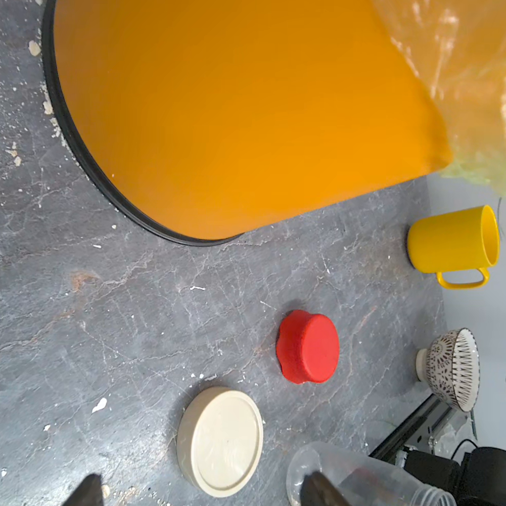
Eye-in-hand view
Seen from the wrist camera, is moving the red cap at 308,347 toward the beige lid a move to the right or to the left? Left.
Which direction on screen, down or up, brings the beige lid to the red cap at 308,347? Up.
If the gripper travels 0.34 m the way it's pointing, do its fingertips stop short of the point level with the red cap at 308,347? No.
